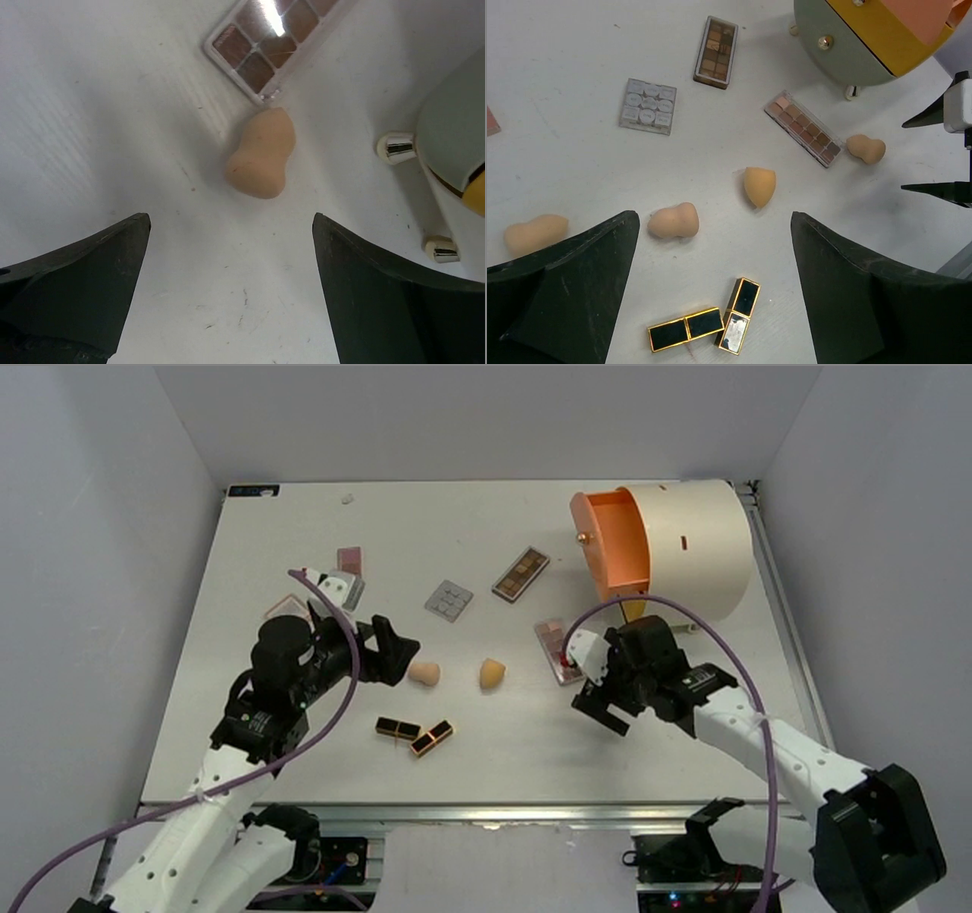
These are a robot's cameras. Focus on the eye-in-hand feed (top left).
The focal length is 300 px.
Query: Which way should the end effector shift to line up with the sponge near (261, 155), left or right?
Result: right
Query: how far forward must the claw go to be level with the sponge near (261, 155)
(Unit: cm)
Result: Still 4.1 cm.
